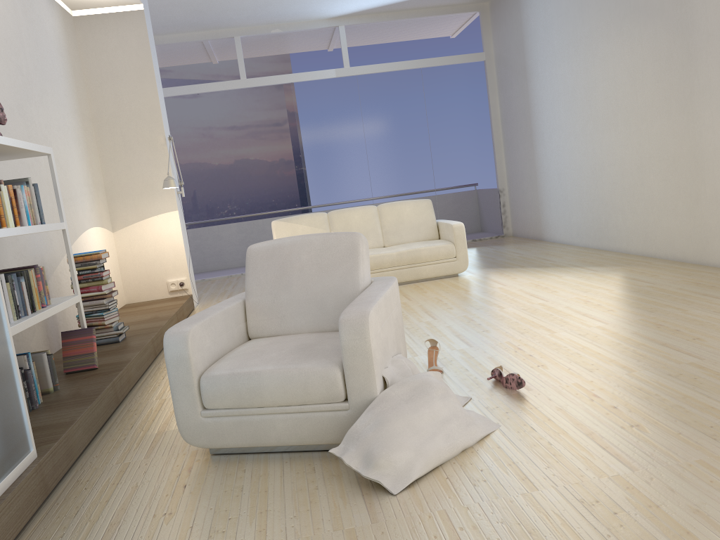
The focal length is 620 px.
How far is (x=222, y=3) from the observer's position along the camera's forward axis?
7.84m

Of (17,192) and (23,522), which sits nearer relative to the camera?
(23,522)

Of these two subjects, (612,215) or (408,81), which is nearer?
(612,215)

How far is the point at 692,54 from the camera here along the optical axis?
520 cm

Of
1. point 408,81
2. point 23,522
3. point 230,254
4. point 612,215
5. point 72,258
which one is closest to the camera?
point 23,522

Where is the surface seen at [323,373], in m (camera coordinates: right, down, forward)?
(-0.15, 0.42, 2.52)

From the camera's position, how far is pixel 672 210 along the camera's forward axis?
18.9 ft

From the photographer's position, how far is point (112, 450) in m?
2.93

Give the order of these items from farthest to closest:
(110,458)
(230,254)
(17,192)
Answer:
(230,254), (17,192), (110,458)

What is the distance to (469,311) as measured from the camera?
4.88m

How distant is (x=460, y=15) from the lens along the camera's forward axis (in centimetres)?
969

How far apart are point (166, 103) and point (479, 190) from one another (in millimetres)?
7627

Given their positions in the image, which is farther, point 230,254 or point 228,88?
point 230,254

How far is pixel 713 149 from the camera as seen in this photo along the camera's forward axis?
5.12 metres

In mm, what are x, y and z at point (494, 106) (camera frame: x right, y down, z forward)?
(2085, -2531, 9653)

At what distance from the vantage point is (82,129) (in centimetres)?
613

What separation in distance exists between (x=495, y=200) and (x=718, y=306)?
236 inches

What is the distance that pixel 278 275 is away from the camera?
124 inches

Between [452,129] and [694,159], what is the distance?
15.3 feet

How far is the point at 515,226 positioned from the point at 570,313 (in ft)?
18.1

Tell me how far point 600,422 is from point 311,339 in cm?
129

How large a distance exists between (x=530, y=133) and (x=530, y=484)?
23.8 feet

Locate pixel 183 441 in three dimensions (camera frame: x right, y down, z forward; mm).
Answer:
(-826, 803, 2924)
